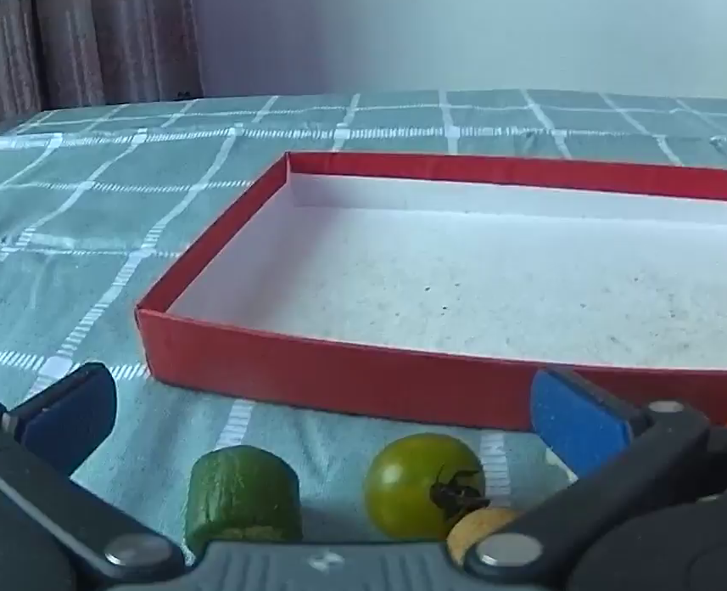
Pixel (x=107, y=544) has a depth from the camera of 0.064 meters.
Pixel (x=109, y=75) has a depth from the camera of 1.136 meters.
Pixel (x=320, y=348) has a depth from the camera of 0.210 meters.
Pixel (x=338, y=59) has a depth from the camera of 1.222 meters.
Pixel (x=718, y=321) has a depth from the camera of 0.263 meters.
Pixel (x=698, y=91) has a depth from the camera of 1.012 meters.
